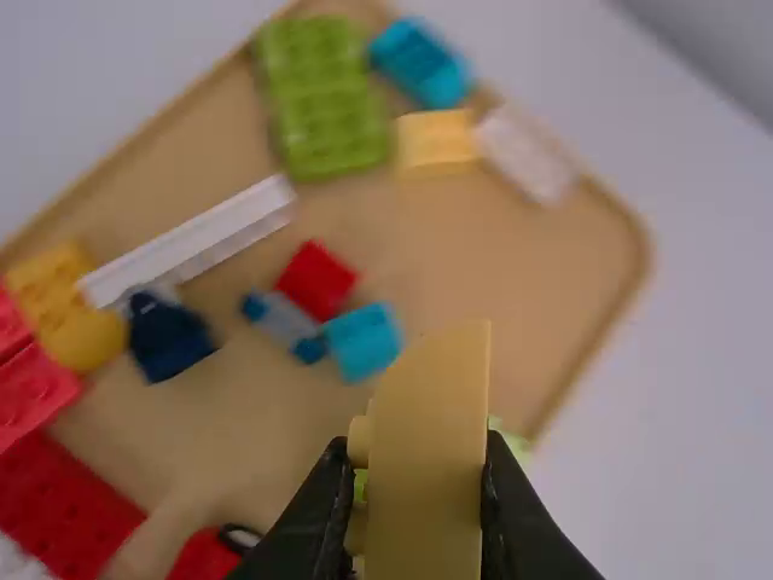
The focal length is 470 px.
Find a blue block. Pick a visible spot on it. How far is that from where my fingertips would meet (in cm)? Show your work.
Where the fingertips would meet: at (399, 465), depth ≈ 9.5 cm
Blue block: at (406, 51), depth ≈ 27.0 cm
Forward = object depth - fingertip depth = 27.0 - 9.5 = 17.5 cm
Right of the fingertips ≈ 0.5 cm
Down from the fingertips ≈ -17.5 cm
Distance = sqrt(forward^2 + right^2 + down^2) = sqrt(17.5^2 + 0.5^2 + (-17.5)^2) = 24.8 cm
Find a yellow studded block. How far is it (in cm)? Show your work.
Pixel: (81, 337)
Edge pixels: (37, 256), (102, 363)
Size in the image = sqrt((102 - 37)^2 + (363 - 256)^2) = 125 px
Actual size ≈ 5.8 cm
Depth = focal length * actual size / size in the image = 470 * 5.8 / 125 = 21.8 cm
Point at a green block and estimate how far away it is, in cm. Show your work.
Pixel: (329, 123)
Edge pixels: (272, 106), (367, 81)
Size in the image = sqrt((367 - 272)^2 + (106 - 81)^2) = 98 px
Actual size ≈ 5.5 cm
Depth = focal length * actual size / size in the image = 470 * 5.5 / 98 = 26.4 cm
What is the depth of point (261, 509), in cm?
22.7
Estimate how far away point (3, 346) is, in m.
0.208
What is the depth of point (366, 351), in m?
0.225
